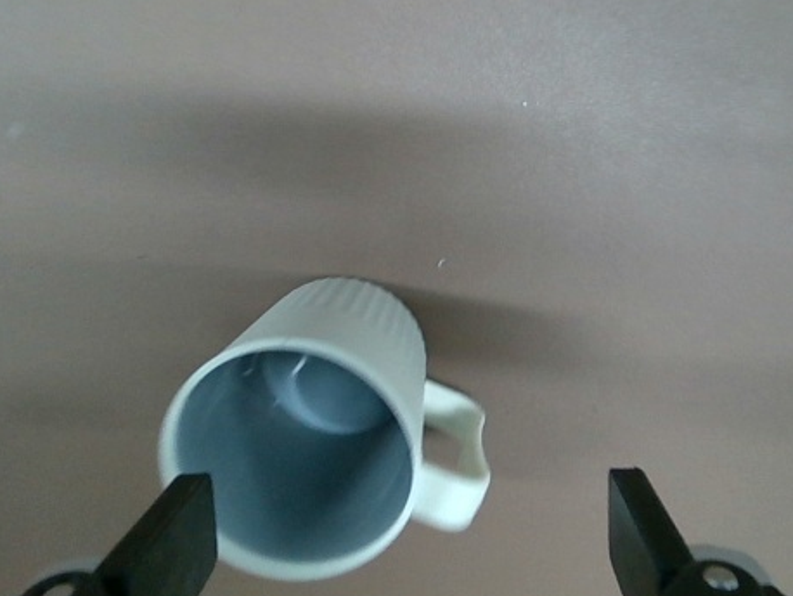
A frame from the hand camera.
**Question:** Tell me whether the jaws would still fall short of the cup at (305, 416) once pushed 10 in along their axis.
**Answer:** nope

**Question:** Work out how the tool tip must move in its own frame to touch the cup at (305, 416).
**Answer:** It's 2.2 in left, 1.5 in down and 5.3 in forward in the gripper's frame.

